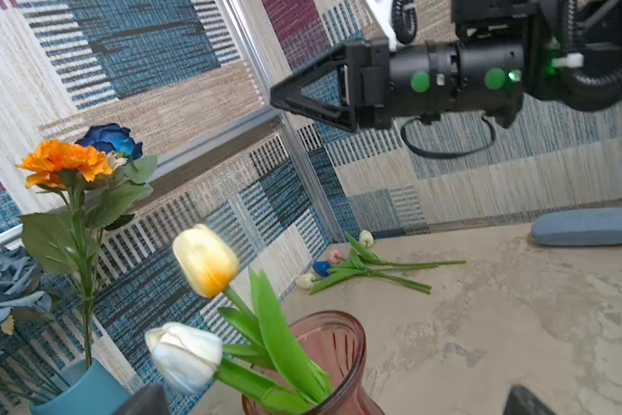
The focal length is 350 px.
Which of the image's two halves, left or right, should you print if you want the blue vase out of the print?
right
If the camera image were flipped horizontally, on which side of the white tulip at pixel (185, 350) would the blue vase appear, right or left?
right
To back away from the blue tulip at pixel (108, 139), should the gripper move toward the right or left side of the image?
right
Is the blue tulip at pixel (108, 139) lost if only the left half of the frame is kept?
no
